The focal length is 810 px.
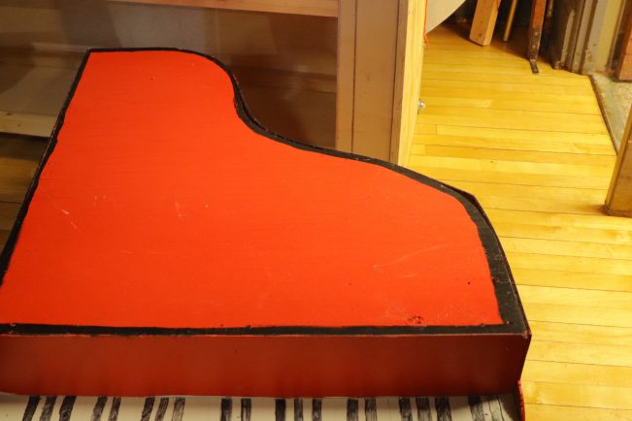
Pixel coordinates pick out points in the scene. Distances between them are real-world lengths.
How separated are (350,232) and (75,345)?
0.49 m

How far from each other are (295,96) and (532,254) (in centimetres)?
97

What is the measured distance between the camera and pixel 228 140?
163 cm

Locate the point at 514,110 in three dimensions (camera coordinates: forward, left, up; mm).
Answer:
(3171, -746, 378)

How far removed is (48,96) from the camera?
2834 mm

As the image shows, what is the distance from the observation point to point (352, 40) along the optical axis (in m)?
2.09

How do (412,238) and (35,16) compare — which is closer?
(412,238)

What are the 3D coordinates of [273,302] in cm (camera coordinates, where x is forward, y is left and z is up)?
(125, 7, -14)

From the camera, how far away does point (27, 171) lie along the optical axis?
2.78 metres

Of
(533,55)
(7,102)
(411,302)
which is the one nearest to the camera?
(411,302)

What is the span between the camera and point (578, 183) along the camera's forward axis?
2.74 metres

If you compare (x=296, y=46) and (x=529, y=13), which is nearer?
(x=296, y=46)

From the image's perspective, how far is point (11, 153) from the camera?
114 inches

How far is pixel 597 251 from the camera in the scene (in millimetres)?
2433

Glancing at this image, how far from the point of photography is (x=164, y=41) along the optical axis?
9.91ft

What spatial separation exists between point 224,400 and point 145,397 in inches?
5.1

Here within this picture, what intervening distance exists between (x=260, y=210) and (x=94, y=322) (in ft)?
1.20

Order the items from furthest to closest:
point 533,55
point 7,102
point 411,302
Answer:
point 533,55 > point 7,102 > point 411,302

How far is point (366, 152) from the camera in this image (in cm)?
230

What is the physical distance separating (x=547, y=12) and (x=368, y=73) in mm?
1724

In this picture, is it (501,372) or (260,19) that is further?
(260,19)

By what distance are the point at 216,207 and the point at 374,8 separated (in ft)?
2.73

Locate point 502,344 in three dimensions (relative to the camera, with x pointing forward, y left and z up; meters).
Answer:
(1.22, -0.28, -0.20)
